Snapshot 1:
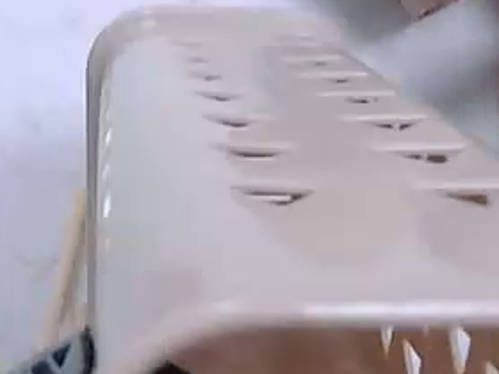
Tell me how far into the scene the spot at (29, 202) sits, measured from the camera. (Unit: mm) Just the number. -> 307
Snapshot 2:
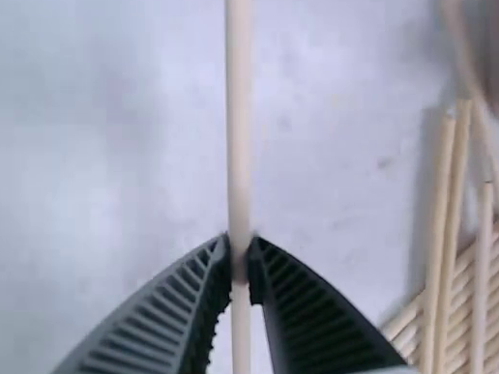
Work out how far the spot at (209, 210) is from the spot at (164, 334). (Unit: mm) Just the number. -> 91
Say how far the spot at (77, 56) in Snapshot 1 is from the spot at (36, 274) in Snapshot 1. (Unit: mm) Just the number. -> 88
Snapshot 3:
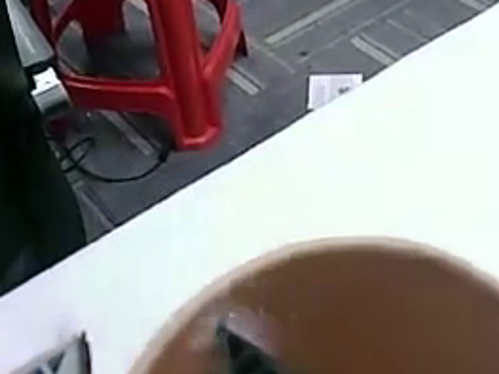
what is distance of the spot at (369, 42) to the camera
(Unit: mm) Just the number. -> 1731
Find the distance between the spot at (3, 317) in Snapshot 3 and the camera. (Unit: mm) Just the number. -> 428
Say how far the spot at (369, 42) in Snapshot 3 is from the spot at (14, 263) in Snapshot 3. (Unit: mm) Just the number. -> 1119
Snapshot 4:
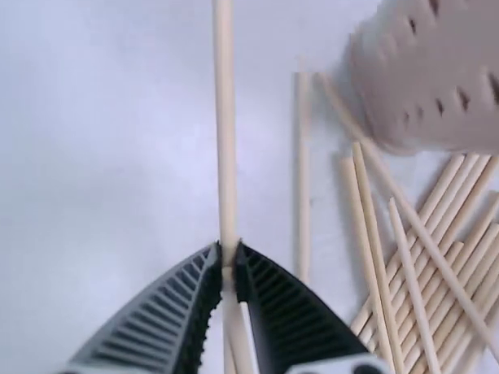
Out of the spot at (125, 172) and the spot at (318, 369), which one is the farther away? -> spot at (125, 172)
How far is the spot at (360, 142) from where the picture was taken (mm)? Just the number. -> 198
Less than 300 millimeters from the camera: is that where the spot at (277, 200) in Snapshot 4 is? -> yes
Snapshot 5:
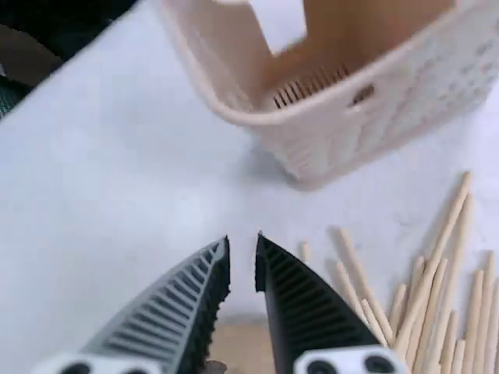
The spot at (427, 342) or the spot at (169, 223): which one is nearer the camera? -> spot at (427, 342)
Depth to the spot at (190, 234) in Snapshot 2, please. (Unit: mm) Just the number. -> 186
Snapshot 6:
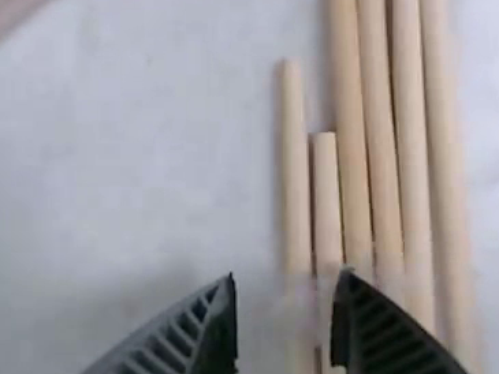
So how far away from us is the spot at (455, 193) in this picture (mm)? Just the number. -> 138
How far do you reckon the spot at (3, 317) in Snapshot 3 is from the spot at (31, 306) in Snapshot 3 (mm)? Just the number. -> 16
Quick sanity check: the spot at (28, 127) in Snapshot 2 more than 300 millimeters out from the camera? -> no
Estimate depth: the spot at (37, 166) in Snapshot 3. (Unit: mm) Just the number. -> 715
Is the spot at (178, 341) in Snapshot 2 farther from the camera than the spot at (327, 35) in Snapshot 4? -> no
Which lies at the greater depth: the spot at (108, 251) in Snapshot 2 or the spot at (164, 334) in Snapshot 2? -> spot at (108, 251) in Snapshot 2
